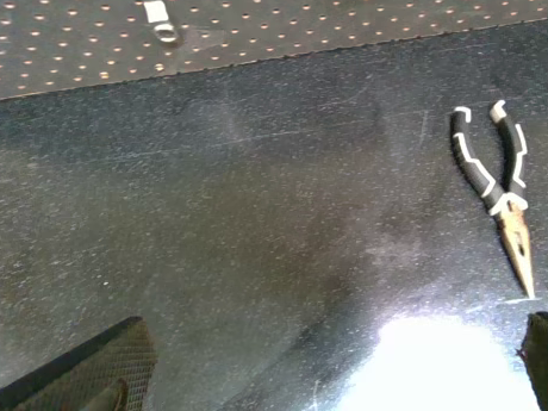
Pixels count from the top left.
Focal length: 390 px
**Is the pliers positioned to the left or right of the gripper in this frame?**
right

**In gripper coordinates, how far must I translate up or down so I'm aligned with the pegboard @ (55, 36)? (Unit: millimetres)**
up by 52 mm

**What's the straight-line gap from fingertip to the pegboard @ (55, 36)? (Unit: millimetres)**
about 356 mm

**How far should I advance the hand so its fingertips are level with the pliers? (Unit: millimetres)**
about 214 mm

